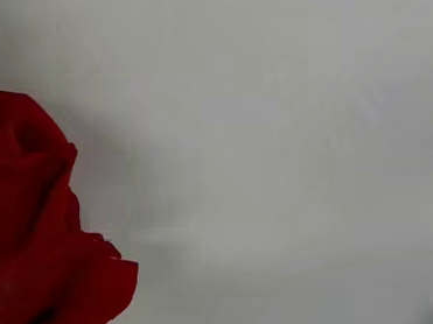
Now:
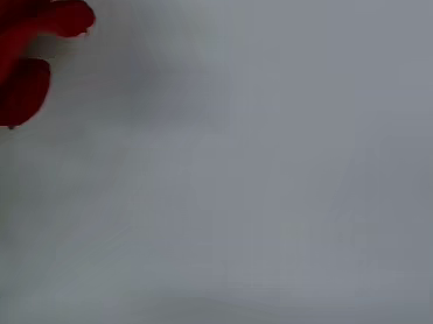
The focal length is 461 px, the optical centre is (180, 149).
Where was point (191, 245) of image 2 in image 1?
[117, 183]
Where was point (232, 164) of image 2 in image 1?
[133, 81]
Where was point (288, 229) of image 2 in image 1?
[213, 136]
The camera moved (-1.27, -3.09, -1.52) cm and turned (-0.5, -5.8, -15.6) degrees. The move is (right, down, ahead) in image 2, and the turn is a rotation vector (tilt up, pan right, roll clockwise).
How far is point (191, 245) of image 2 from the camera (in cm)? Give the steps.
Same point in image 1: (117, 183)
Lens distortion: small
With the camera's turn undone = (117, 183) rotated by (0.5, 5.8, 15.6) degrees = (157, 167)
Disparity in y = 167 - 245 = -78 px
Pixels from centre = 167 - 149 = 18 px
Depth = (focal length × move down - pixels from centre × move ahead) / disparity = (461 × (-3.09) - 18 × (-1.52)) / (-78) = (-1424.49 - (-27.36)) / (-78) = -1397.13 / (-78) = 17.9 cm
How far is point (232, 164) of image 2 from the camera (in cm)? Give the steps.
Same point in image 1: (133, 81)
Lens distortion: small
With the camera's turn undone = (133, 81) rotated by (0.5, 5.8, 15.6) degrees = (200, 73)
Disparity in y = 73 - 164 = -91 px
Pixels from centre = 73 - 149 = -76 px
Depth = (focal length × move down - pixels from centre × move ahead) / disparity = (461 × (-3.09) - (-76) × (-1.52)) / (-91) = (-1424.49 - 115.52) / (-91) = -1540.01 / (-91) = 16.9 cm
